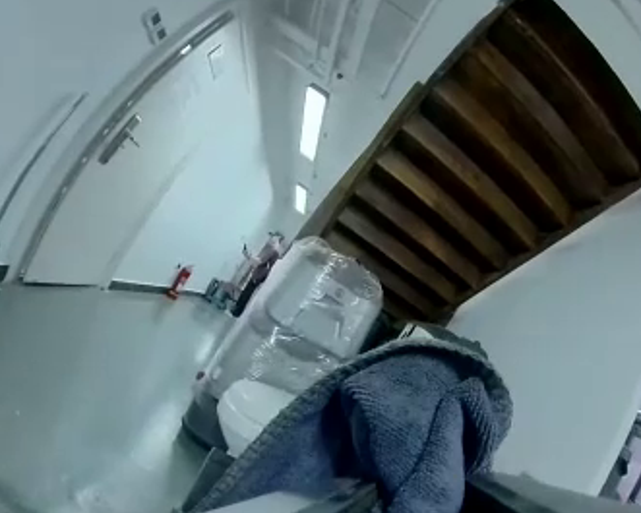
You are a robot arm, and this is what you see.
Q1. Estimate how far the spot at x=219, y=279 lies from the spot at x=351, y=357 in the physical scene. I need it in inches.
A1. 155.0 in.

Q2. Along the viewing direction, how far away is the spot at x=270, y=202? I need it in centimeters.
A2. 458.2 cm.

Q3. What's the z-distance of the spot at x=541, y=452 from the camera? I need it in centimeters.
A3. 81.4 cm.

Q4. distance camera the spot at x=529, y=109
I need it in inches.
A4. 49.3 in.

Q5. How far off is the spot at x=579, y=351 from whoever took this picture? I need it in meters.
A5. 0.972 m.

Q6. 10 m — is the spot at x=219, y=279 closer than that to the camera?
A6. Yes.

